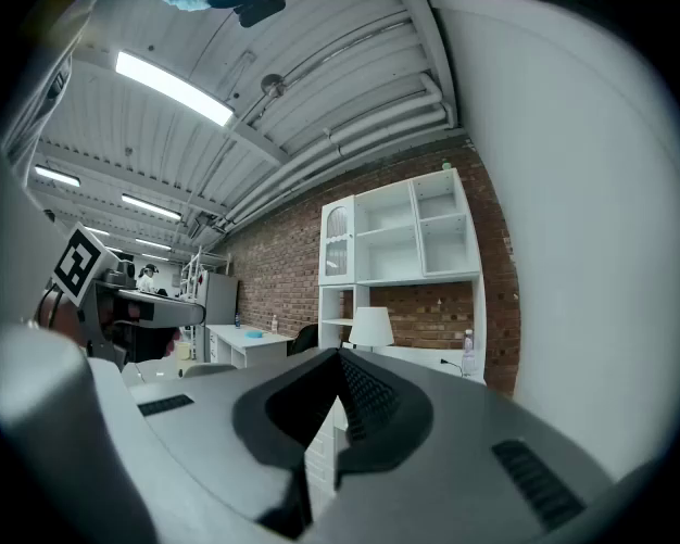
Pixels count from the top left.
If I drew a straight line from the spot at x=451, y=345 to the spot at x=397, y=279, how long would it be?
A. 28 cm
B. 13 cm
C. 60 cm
C
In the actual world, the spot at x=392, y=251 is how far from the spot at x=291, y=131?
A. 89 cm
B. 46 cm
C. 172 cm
C
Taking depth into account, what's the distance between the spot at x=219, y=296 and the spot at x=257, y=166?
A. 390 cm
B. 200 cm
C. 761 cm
B
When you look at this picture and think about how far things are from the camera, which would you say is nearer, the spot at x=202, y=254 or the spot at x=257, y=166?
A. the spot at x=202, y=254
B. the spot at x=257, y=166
B
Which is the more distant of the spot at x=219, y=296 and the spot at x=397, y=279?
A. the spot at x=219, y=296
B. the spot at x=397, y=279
A
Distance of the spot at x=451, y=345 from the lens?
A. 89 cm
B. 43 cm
A
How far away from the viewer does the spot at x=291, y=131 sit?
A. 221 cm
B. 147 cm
B
